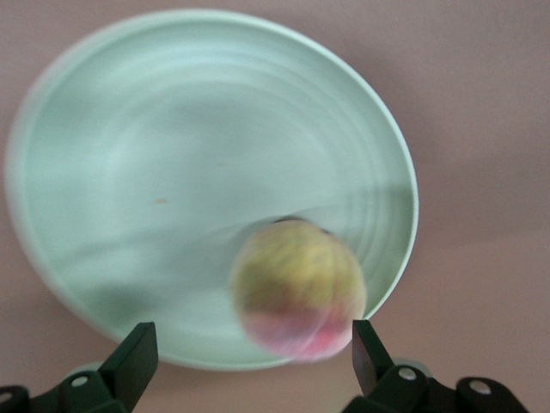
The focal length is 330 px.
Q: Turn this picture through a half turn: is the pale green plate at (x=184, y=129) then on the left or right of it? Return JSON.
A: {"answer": "right"}
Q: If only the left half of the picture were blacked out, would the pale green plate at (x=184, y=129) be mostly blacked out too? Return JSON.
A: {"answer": "yes"}
